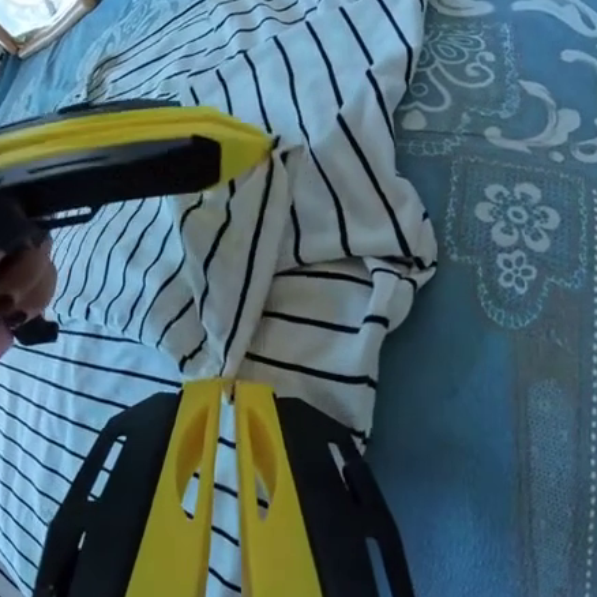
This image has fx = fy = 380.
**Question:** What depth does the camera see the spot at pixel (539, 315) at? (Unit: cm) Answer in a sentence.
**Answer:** Seen from the camera, the spot at pixel (539, 315) lies at a depth of 17.3 cm.

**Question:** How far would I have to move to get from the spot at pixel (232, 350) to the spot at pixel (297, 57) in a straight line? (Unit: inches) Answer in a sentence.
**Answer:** The spot at pixel (297, 57) lies at a distance from the spot at pixel (232, 350) of about 9.5 in.

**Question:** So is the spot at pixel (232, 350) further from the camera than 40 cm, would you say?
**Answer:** no

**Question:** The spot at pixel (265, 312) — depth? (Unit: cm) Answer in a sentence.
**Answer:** The depth of the spot at pixel (265, 312) is 23.1 cm.

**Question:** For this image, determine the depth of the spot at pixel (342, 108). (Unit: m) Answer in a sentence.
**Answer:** Measured from the camera, the spot at pixel (342, 108) is 0.233 m away.

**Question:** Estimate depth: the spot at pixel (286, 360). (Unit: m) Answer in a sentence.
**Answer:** In this image, the depth of the spot at pixel (286, 360) is roughly 0.215 m.

